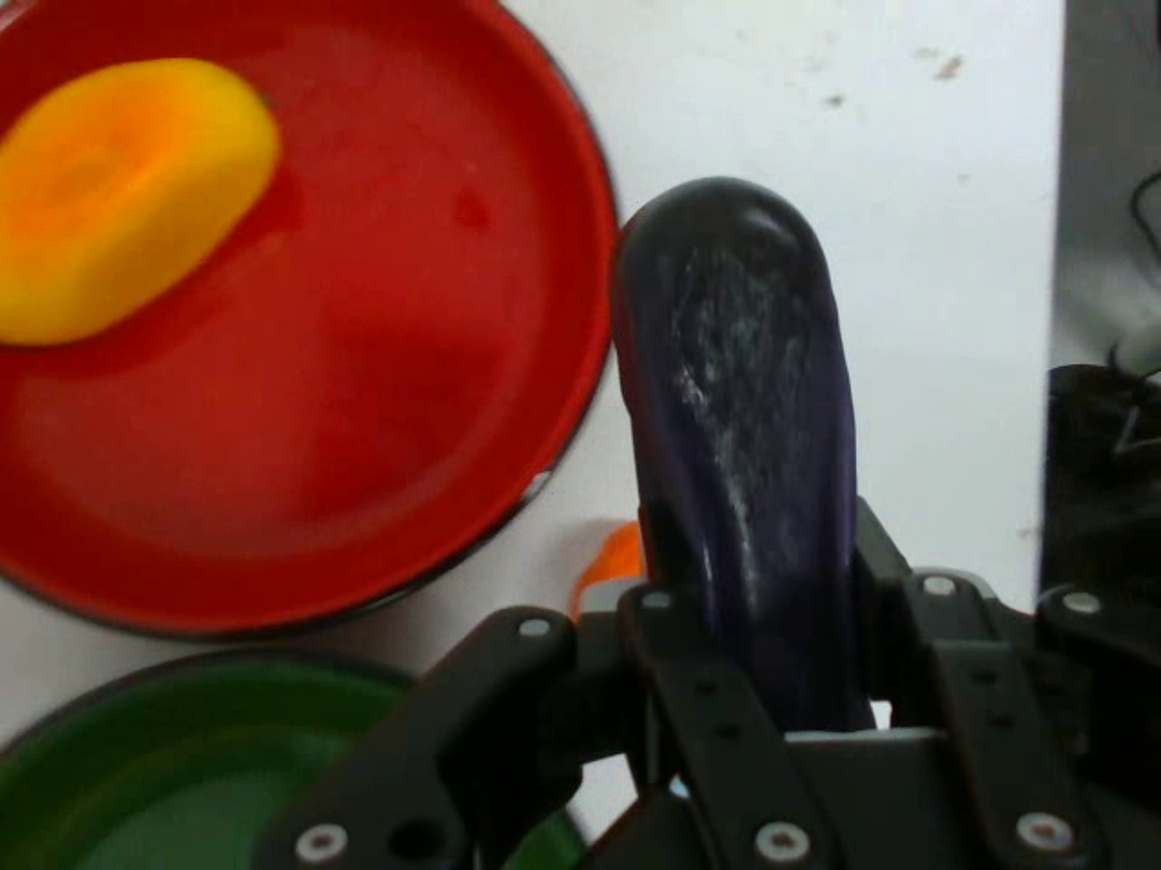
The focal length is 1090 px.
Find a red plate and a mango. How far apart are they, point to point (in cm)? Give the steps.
Red plate: pixel (361, 397), depth ≈ 36.9 cm
Mango: pixel (118, 193), depth ≈ 34.0 cm
Difference in the image plane ≈ 9.2 cm
Depth difference = 36.9 - 34.0 = 2.9 cm
Straight-line distance = sqrt(difference in the image plane^2 + depth difference^2) = sqrt(9.2^2 + 2.9^2) = 9.6 cm
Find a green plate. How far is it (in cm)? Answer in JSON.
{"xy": [146, 780], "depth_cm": 33.5}
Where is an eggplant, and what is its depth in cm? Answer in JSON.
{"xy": [744, 454], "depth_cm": 16.9}
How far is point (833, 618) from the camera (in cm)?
16.7
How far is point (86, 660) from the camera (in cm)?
34.9
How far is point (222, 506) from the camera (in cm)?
35.6
